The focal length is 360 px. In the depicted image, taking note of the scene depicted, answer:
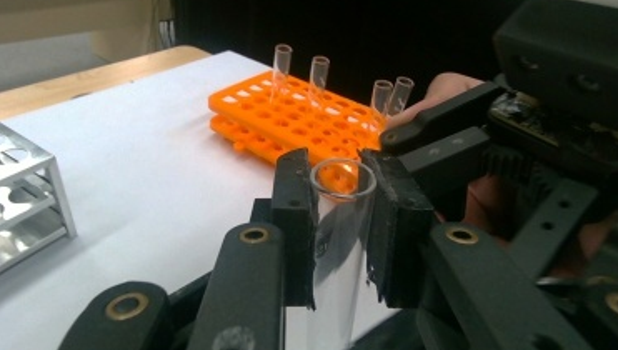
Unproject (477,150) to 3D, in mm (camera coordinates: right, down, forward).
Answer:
(66, -9, 143)

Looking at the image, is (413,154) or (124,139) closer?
(413,154)

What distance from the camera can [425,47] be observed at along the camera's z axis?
40.56 inches

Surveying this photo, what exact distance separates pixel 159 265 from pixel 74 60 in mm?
2162

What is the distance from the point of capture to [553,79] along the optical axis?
0.115 metres

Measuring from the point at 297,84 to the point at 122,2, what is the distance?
1.532 m

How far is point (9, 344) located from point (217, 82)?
391 mm

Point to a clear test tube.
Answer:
(337, 250)

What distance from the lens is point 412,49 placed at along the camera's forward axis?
3.457 feet

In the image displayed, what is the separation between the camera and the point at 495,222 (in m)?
0.188

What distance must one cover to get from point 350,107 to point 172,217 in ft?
0.745

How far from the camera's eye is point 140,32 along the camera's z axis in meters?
1.725

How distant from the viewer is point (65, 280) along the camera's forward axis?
239mm

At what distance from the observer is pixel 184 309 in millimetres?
68

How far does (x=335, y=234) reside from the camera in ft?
0.290

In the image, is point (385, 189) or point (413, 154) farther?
point (413, 154)

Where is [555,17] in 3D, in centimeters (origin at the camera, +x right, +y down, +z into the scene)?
(7.3, -4.7, 10.8)

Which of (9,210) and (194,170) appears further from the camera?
(194,170)
